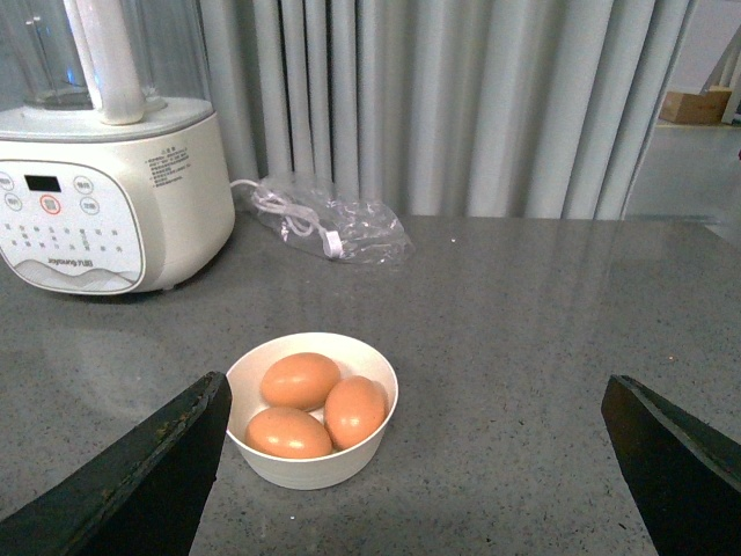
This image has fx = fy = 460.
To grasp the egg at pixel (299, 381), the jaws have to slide left.
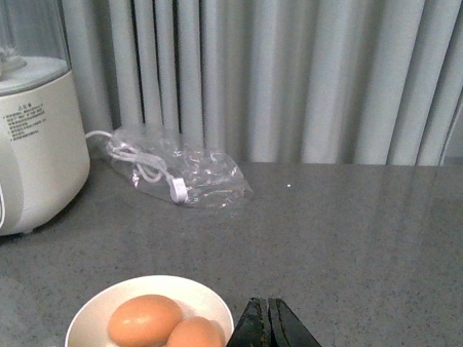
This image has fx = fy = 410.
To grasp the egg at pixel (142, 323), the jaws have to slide left.
